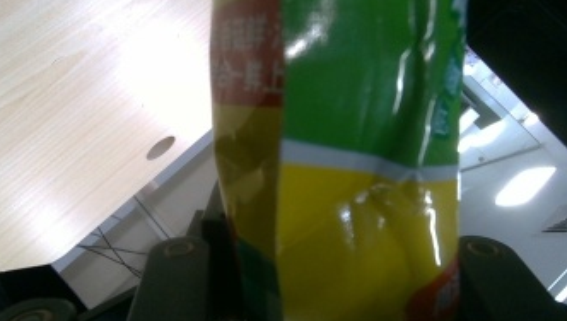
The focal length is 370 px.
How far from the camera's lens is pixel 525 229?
282.5 centimetres

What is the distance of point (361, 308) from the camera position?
60mm

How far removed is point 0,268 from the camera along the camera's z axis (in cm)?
57.9

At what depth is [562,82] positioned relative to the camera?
1.238 m

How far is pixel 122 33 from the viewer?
1.032 feet

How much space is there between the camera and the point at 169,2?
32.3 cm

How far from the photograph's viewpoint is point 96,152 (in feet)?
1.538

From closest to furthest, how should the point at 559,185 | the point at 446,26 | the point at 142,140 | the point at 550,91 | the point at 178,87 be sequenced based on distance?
the point at 446,26
the point at 178,87
the point at 142,140
the point at 550,91
the point at 559,185

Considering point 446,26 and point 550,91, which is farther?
point 550,91

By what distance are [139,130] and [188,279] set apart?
1.551ft

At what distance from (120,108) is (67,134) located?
6.2cm

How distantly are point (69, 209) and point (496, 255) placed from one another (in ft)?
2.048

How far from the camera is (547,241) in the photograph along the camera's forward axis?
8.894 ft

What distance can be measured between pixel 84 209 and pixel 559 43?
1.431 meters

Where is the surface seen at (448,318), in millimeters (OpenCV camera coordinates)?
(29, 28, 65)

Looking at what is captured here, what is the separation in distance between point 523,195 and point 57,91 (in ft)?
10.913

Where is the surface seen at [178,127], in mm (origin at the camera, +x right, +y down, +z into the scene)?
(-168, -53, 588)

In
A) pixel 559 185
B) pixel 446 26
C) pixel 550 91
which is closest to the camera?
pixel 446 26

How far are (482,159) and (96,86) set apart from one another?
3.312m

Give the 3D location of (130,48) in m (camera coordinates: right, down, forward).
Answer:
(-0.142, -0.104, 0.341)

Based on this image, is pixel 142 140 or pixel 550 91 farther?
pixel 550 91

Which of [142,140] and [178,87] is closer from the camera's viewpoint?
[178,87]

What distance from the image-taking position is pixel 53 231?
603mm
